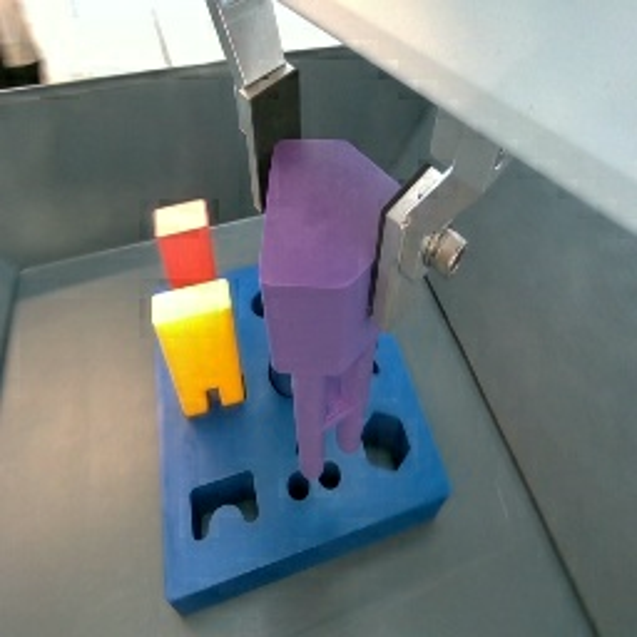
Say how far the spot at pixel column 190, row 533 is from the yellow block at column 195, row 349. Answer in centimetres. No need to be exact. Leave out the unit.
11
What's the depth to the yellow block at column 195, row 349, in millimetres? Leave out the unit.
288
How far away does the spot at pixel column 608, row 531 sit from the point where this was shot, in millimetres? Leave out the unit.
319
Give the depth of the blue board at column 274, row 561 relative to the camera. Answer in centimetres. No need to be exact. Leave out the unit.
29
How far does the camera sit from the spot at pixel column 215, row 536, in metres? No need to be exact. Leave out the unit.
0.29
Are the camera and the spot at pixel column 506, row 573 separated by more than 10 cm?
yes
